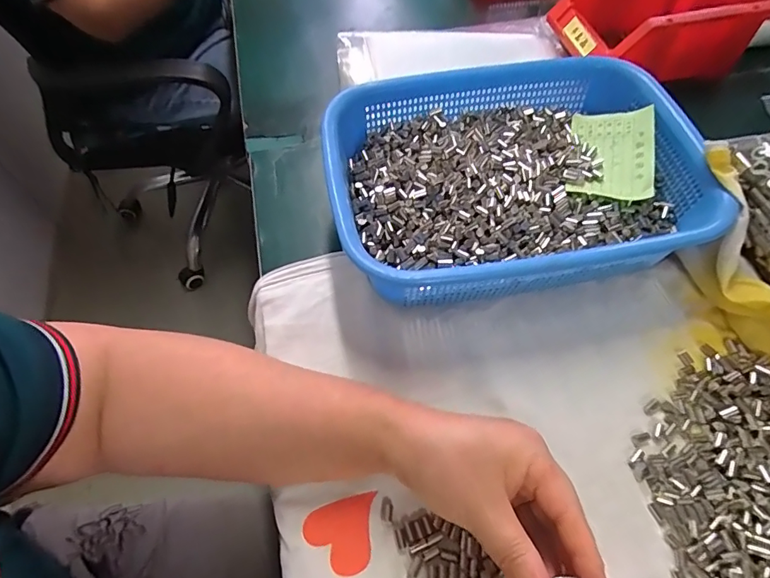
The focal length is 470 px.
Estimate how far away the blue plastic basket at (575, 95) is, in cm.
38.7
